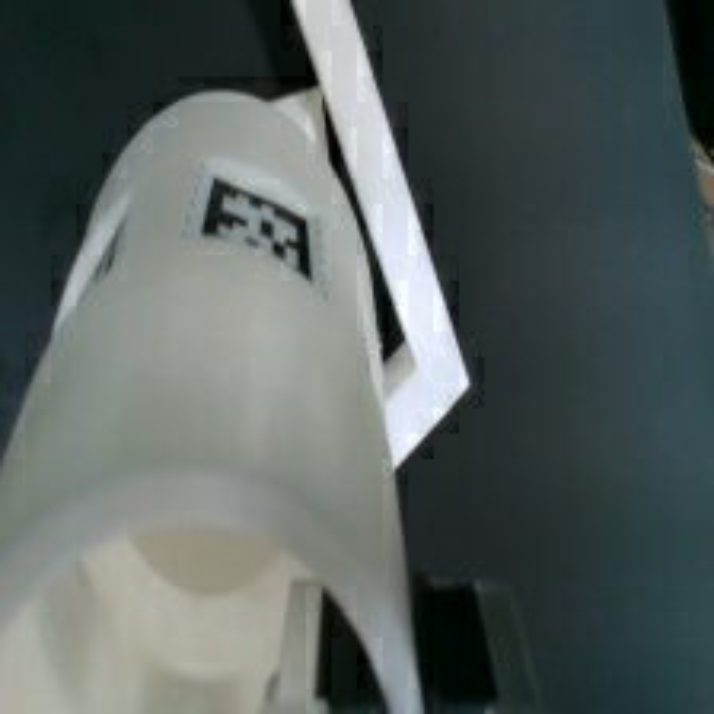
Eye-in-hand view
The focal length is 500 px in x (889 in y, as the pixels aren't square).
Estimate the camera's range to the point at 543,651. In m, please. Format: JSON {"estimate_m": 0.311}
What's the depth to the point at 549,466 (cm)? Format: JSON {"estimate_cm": 29.3}
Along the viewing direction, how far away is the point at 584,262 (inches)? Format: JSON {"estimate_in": 10.9}
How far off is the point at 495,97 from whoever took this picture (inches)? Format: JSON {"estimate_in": 10.2}
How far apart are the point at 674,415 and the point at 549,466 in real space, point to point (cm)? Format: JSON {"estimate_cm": 7.7}
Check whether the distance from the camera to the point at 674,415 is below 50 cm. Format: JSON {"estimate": true}
